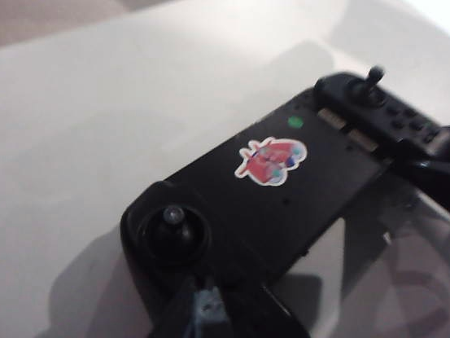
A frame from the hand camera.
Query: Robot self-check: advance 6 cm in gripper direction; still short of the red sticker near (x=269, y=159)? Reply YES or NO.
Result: YES
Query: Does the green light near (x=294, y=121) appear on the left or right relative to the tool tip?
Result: right
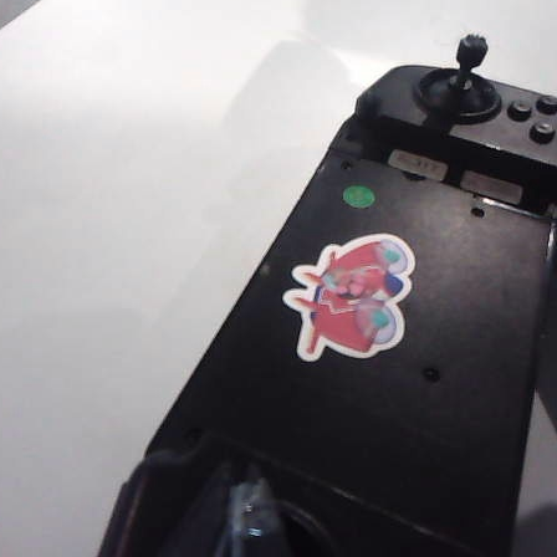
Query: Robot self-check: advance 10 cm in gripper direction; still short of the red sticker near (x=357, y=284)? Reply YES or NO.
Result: NO
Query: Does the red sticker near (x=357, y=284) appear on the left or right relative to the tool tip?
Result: right
